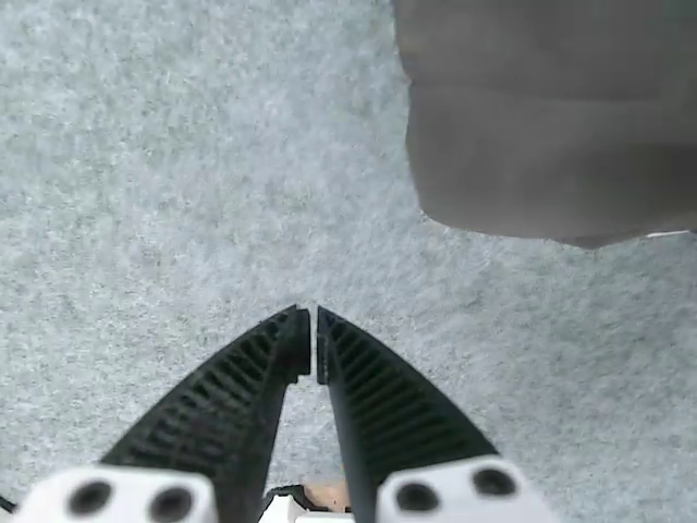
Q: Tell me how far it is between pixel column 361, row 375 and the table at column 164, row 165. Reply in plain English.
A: Pixel column 361, row 375 and the table at column 164, row 165 sit about 119 mm from each other.
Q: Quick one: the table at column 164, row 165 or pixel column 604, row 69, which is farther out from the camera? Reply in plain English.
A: In this photo, of pixel column 604, row 69 and the table at column 164, row 165, the more distant one is the table at column 164, row 165.
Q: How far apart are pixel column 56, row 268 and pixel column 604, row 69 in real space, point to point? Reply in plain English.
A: Going straight from pixel column 56, row 268 to pixel column 604, row 69 covers 210 mm.
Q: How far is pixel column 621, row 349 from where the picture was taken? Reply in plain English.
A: In camera coordinates, pixel column 621, row 349 has a depth of 212 mm.
